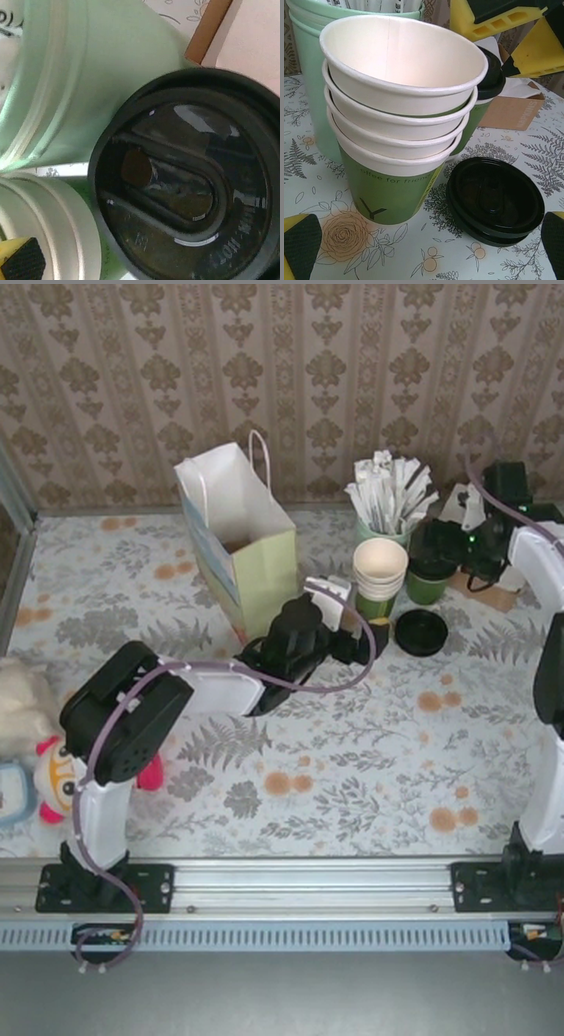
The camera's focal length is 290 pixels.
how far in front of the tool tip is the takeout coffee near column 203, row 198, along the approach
8 millimeters forward.
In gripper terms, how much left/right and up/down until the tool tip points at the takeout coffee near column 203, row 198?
It needs 6 millimeters right and 14 millimeters up.
